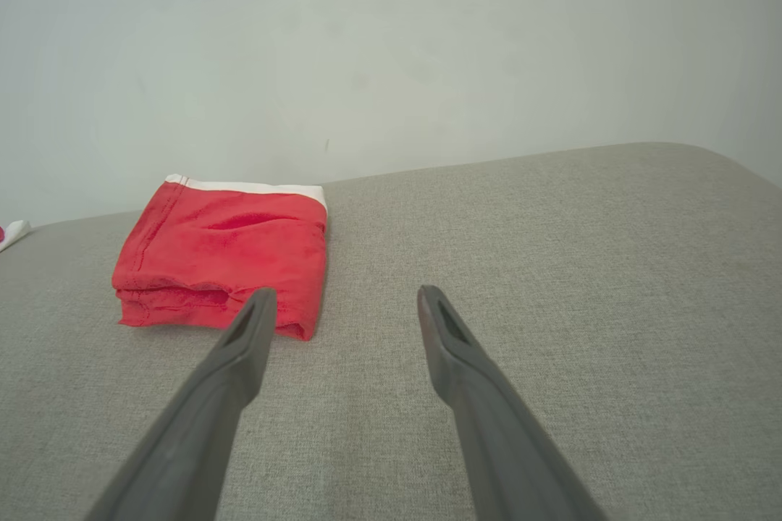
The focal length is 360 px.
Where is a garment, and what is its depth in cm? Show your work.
Position in the image: (228, 237)
Opposite edges: (123, 248), (325, 264)
Size in the image = sqrt((325 - 123)^2 + (264 - 248)^2) = 203 px
True size: about 16.4 cm
Distance from the camera = focal length * true size / size in the image = 360 * 16.4 / 203 = 29.1 cm
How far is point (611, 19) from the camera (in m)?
0.439
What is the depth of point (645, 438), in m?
0.165
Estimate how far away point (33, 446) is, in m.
0.223
